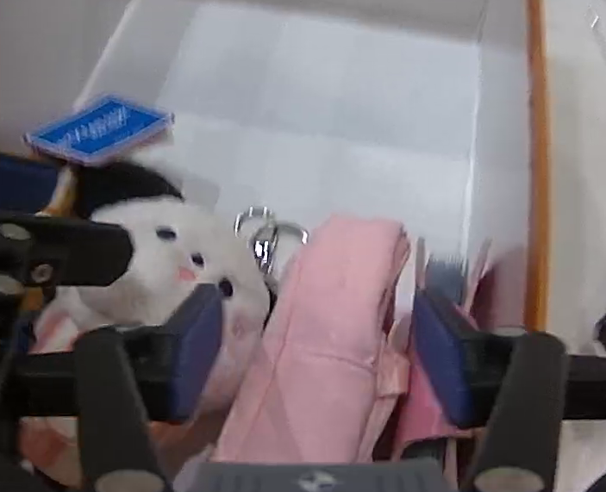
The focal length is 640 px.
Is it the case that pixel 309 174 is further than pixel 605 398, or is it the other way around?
pixel 309 174

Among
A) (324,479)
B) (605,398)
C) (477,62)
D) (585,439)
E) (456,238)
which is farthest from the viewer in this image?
(477,62)

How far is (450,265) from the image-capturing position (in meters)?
0.288

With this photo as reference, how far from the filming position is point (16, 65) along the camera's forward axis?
0.872ft

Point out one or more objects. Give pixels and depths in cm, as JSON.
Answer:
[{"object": "blue card", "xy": [96, 131], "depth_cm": 25.0}, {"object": "white plush", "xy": [168, 255], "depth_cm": 21.6}]

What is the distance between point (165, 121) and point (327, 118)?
0.305 ft

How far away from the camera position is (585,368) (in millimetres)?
87

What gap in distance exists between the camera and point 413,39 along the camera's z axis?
0.349m

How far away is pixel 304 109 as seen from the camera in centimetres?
32.8

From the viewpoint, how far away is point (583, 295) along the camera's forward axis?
282mm

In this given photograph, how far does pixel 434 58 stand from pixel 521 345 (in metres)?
0.282

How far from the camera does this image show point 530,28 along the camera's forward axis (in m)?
0.209

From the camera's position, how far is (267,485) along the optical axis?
0.061 m

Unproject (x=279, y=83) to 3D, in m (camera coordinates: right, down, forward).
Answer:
(-0.013, -0.086, 0.336)

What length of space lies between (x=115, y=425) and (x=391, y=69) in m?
0.300

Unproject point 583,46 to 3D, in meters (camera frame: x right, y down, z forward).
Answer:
(0.171, -0.117, 0.354)

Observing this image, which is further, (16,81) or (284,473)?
(16,81)

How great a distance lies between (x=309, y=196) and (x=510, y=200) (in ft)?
0.375
